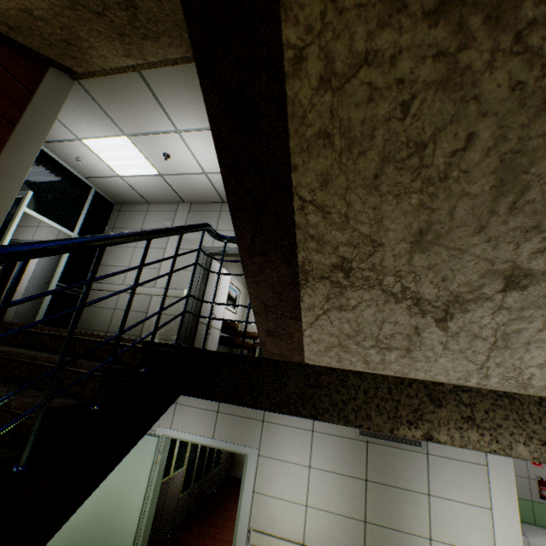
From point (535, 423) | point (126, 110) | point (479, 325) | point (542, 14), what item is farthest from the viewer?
point (126, 110)

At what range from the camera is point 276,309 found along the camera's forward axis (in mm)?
1235

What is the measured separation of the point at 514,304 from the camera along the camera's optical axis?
36.9 inches

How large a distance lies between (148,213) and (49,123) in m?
3.22

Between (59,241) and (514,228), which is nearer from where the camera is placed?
(514,228)

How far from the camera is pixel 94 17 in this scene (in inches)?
100.0

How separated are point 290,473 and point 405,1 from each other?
16.7 feet

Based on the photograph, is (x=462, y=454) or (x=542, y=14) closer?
(x=542, y=14)

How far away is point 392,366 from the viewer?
1.30 m

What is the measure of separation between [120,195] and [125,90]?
324 cm

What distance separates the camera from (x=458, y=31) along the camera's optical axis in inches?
22.2

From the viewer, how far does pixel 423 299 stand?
1012 millimetres

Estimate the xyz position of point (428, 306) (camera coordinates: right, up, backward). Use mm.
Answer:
(587, -127, -1029)

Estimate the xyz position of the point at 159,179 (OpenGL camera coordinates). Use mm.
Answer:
(-2384, 1956, -5715)

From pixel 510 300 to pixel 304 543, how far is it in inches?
186

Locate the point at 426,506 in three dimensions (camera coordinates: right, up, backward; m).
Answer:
(2.08, -3.16, -3.70)

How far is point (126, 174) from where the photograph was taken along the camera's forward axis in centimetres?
570

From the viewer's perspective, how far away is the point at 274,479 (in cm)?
418

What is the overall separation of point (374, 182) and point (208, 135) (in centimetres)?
430

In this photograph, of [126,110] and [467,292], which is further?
[126,110]

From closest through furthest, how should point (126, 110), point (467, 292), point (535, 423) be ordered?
1. point (467, 292)
2. point (535, 423)
3. point (126, 110)

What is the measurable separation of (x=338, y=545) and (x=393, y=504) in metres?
0.95

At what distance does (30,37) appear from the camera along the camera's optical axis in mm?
2826
